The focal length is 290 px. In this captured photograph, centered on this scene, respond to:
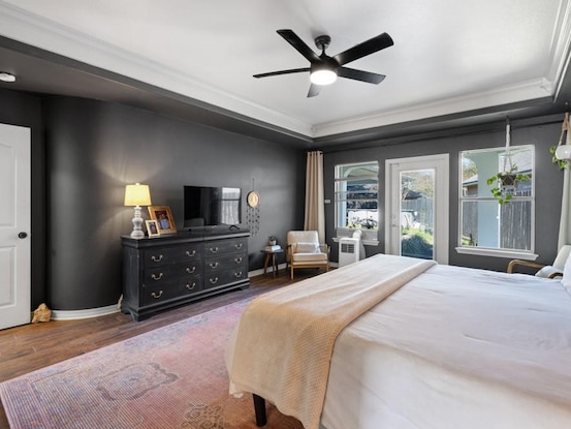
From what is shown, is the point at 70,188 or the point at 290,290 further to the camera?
the point at 70,188

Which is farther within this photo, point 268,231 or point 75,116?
point 268,231

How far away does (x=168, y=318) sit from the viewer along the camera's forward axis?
3.33 meters

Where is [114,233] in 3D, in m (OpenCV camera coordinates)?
(-2.09, 0.23, 3.60)

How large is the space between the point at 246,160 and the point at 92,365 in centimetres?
357

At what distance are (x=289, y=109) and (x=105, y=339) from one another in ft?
12.4

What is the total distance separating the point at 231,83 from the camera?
11.8 feet

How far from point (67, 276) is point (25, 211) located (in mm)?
821

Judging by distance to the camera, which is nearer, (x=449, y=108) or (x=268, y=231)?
(x=449, y=108)

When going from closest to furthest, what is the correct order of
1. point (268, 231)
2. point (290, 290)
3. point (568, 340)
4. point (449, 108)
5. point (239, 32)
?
point (568, 340) < point (290, 290) < point (239, 32) < point (449, 108) < point (268, 231)

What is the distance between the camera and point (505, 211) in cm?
413

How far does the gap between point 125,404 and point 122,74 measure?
2.90 m

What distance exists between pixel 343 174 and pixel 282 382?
4.91 meters

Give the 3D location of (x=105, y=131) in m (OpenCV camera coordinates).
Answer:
(-2.12, -0.98, 3.47)

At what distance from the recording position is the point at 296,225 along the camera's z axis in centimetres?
623

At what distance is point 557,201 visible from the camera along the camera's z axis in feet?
12.0

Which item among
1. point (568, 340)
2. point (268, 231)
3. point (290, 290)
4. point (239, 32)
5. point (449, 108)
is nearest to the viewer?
point (568, 340)

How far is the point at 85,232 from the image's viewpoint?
340 centimetres

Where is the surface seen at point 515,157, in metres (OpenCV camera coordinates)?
(3.30, -0.81, 4.03)

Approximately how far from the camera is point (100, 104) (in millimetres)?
3423

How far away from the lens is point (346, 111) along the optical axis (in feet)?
15.0

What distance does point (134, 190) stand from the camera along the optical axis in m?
3.47

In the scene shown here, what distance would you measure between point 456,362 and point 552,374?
1.01ft
